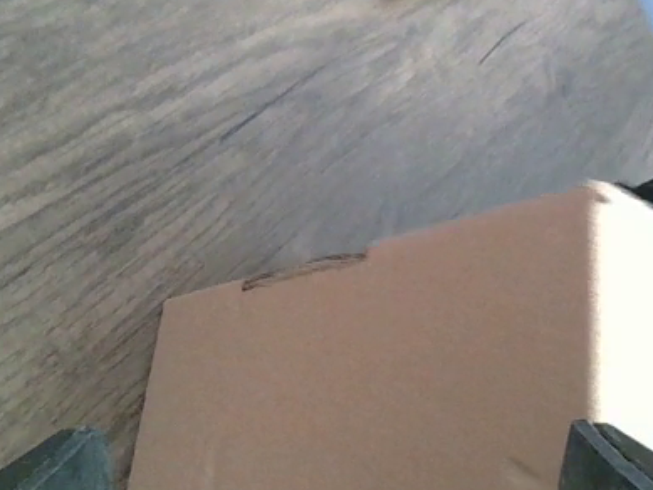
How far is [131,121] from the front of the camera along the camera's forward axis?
259mm

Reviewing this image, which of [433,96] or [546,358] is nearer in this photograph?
[546,358]

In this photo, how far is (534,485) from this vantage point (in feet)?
0.357

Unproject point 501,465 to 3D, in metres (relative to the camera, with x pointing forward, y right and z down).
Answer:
(0.115, 0.030, 0.038)

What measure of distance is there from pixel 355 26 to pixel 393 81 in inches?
1.40

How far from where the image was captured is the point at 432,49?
37.4cm

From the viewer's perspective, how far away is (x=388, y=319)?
151 mm

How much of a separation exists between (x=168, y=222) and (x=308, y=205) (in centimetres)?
6.9

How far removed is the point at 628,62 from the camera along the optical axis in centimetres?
51.5

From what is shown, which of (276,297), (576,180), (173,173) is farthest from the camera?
(576,180)

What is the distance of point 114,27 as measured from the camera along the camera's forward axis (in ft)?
0.855

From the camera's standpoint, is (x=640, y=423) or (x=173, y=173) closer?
(x=640, y=423)

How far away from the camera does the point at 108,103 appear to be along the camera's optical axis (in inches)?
10.01

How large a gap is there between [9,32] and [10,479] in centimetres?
20.7

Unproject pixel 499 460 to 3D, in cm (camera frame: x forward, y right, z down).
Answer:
(11.6, 3.0, 3.8)

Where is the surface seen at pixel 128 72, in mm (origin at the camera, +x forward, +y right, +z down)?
(261, -79, -69)

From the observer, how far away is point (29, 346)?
0.225 meters

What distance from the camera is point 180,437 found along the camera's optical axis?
21.2cm

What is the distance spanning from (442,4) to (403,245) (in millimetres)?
277

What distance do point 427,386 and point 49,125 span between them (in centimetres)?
17.7

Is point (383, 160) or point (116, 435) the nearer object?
point (116, 435)

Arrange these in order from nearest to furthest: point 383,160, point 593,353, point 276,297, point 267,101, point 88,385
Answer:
point 593,353
point 276,297
point 88,385
point 267,101
point 383,160

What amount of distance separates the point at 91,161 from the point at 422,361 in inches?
6.44
